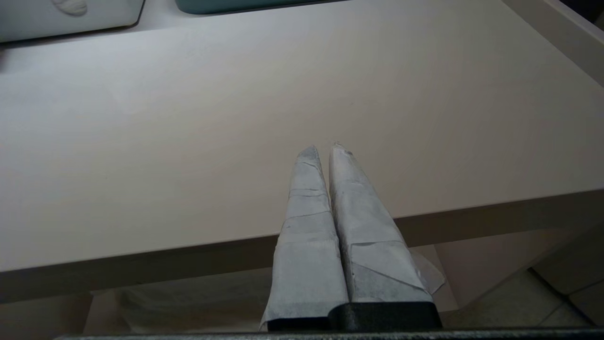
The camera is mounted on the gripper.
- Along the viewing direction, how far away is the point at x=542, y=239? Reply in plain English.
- The point at x=542, y=239 appears at a camera distance of 34.2 centimeters.
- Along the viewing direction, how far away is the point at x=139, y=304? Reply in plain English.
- The point at x=139, y=304 appears at a camera distance of 57.8 centimeters.
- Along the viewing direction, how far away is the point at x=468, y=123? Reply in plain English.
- The point at x=468, y=123 appears at a camera distance of 24.2 centimeters.
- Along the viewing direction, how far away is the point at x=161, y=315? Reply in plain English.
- The point at x=161, y=315 appears at a camera distance of 58.9 centimeters.
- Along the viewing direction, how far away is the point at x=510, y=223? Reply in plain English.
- The point at x=510, y=223 appears at a camera distance of 21.2 centimeters.
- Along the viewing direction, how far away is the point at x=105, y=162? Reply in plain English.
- The point at x=105, y=162 appears at a camera distance of 23.4 centimeters.
